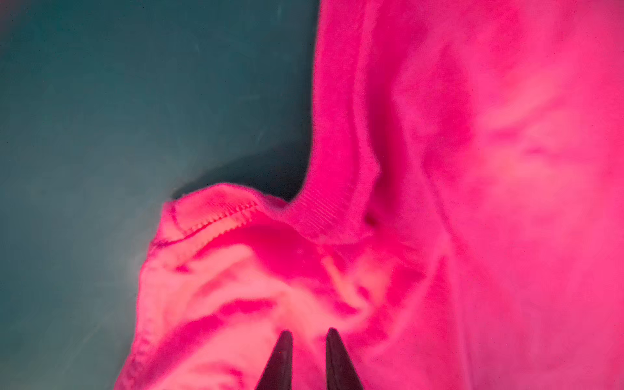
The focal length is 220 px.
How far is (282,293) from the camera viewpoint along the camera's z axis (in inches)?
4.66

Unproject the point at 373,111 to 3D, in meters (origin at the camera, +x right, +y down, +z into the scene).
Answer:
(0.029, -0.040, 0.095)

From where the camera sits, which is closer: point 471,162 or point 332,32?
point 332,32

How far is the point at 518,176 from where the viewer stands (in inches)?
4.42

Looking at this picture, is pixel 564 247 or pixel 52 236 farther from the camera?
pixel 564 247

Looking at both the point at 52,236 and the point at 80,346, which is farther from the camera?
the point at 80,346

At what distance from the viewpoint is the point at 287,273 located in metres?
0.11

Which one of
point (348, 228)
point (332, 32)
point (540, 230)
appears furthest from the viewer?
point (540, 230)

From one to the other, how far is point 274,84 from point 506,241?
0.15 m

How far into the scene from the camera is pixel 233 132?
97 mm

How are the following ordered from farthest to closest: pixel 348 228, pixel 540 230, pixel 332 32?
pixel 540 230
pixel 348 228
pixel 332 32

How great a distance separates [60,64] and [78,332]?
0.12 meters

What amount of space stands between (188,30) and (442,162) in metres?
0.12

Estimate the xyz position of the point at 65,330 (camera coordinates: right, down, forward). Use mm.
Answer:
(-132, 60, 118)

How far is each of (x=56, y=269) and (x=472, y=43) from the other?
0.21 metres

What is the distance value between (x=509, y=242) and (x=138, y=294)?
0.21 m

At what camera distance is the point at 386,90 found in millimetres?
92

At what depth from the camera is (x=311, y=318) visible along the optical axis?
0.13 metres

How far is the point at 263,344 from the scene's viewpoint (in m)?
0.13

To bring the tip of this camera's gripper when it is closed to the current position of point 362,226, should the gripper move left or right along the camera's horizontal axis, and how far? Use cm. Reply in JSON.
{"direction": "right", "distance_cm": 2.8}

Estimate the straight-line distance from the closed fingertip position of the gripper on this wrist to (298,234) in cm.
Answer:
4.3

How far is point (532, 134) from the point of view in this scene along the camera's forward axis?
105 mm

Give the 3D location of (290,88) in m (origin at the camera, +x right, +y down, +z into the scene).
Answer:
(-0.008, -0.049, 0.094)

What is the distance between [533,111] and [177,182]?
16.8 cm

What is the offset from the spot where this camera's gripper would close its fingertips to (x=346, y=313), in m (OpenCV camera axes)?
(0.023, 0.005, 0.032)

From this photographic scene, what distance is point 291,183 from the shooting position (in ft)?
0.35

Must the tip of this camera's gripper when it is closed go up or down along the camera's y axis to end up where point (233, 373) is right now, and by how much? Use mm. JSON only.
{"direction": "down", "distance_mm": 43}
